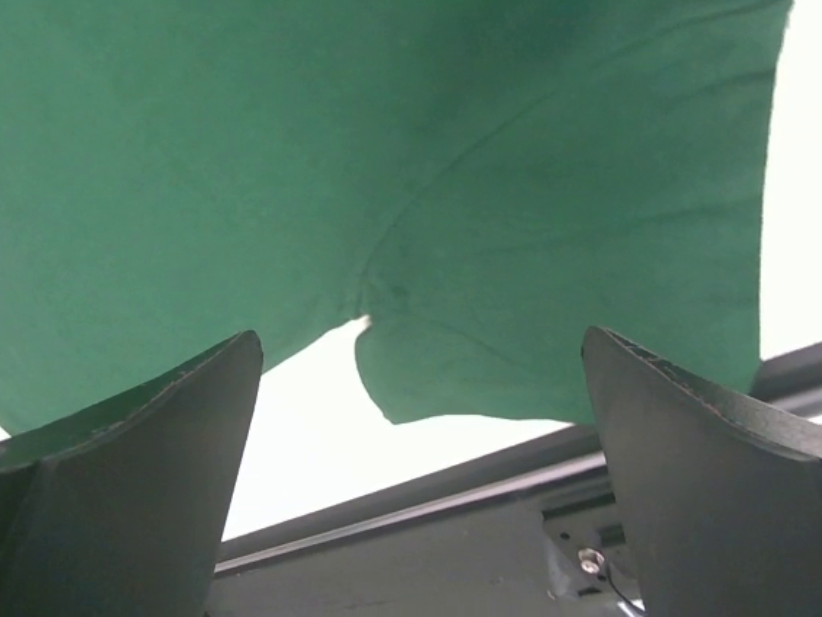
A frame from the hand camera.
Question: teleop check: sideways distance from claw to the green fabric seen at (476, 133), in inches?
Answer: It's 0.9 in right.

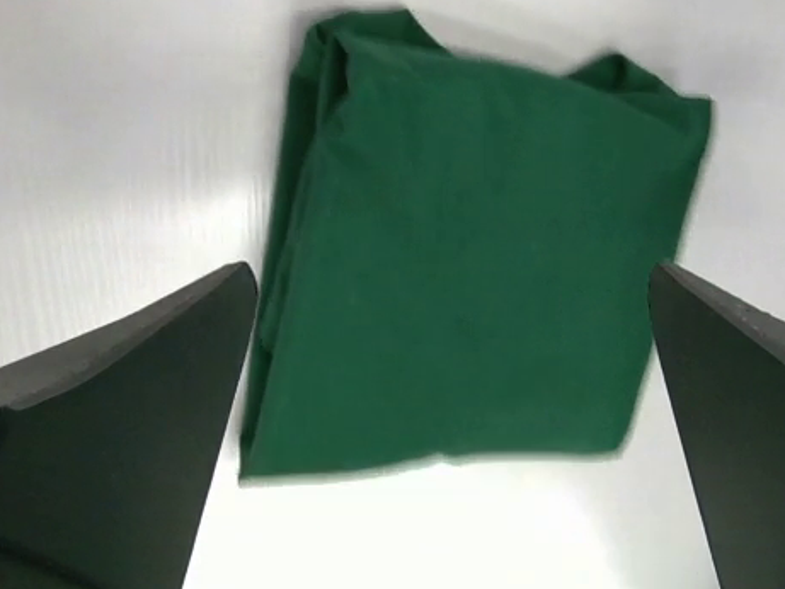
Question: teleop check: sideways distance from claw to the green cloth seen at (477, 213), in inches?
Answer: It's 0.5 in right.

